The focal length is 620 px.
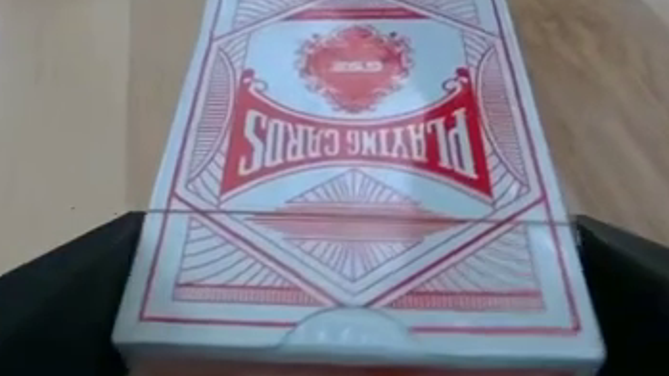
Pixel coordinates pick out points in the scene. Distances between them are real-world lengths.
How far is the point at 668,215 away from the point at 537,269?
4.0cm

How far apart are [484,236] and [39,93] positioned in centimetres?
10.7

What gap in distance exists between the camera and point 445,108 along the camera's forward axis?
11.3cm

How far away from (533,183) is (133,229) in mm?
64

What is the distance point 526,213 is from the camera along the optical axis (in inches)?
3.88

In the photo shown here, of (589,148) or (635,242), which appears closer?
(635,242)

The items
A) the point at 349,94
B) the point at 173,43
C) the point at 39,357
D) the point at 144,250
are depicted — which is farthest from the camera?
the point at 173,43

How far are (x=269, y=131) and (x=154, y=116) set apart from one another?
0.130 feet

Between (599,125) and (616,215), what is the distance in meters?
0.023

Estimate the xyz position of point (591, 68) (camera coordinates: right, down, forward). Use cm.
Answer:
(5.8, -2.7, 14.2)

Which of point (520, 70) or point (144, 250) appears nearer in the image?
point (144, 250)

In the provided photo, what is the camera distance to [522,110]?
4.41 inches

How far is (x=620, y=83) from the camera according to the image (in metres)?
0.138

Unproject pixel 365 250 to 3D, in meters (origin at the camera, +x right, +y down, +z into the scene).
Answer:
(0.004, 0.009, 0.095)

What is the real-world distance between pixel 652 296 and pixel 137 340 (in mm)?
69

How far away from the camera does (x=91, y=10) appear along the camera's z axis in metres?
0.162

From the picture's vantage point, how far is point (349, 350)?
0.282 feet

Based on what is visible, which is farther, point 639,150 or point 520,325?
point 639,150

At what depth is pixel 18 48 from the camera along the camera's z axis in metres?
0.153

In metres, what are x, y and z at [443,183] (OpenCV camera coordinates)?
(0.017, -0.001, 0.102)

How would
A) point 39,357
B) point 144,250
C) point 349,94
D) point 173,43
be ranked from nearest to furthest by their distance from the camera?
point 39,357, point 144,250, point 349,94, point 173,43

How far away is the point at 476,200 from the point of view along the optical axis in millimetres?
100

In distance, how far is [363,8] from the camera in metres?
0.131
